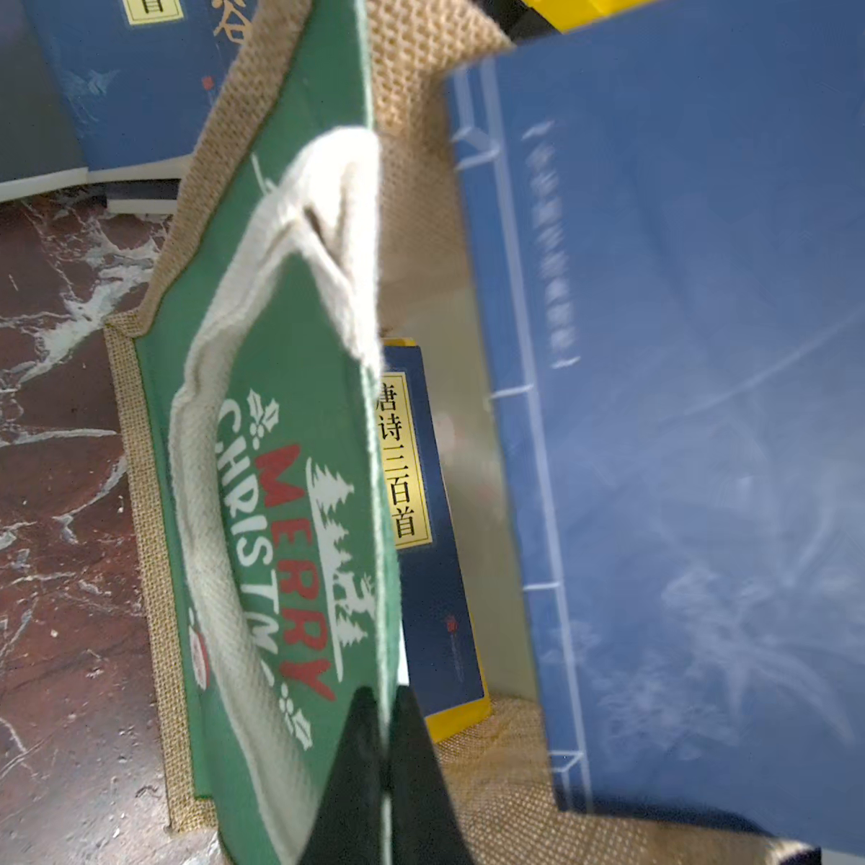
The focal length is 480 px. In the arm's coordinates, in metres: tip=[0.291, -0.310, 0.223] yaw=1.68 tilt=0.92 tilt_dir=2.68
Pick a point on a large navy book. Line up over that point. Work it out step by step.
Large navy book: at (804, 650)
Where the gripper would land: (279, 666)
Gap right in the image ≈ 0.075 m
Gap up in the image ≈ 0.008 m
Image right, in the arm's axes = (cos(yaw), sin(yaw)) = (cos(1.68), sin(1.68)) = (-0.109, 0.994)
Image up, in the arm's axes = (-sin(yaw), cos(yaw)) = (-0.994, -0.109)
Move = gap right × image right + gap up × image up = 0.075 × (-0.109, 0.994) + 0.008 × (-0.994, -0.109) = (-0.016, 0.074) m
Goal = tip + move = (0.291, -0.310) + (-0.016, 0.074) = (0.275, -0.236) m
Length of the move = √((-0.016)² + 0.074²) = 0.076 m
Already lined up (within 0.02 m)? 0.076 ≥ 0.02, so no
